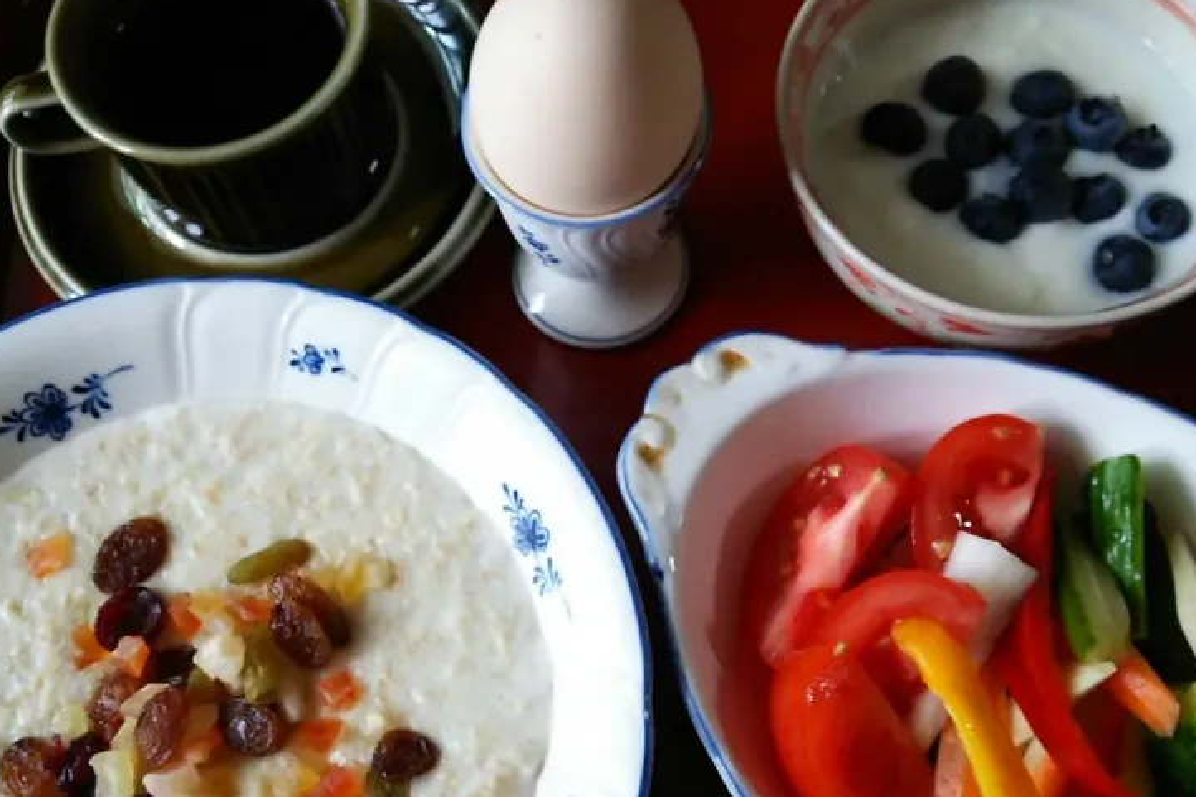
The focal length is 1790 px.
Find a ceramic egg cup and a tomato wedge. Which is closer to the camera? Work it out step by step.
Ceramic egg cup: pixel (598, 256), depth ≈ 42.2 cm
Tomato wedge: pixel (850, 756), depth ≈ 36.5 cm
Comparison: 36.5 < 42.2
Closer: tomato wedge
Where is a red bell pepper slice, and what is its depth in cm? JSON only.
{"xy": [1047, 673], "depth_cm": 37.2}
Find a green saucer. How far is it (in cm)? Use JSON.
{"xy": [361, 256], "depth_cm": 45.4}
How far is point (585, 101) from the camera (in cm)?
38.5
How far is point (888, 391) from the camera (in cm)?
40.2
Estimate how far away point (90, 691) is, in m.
0.406
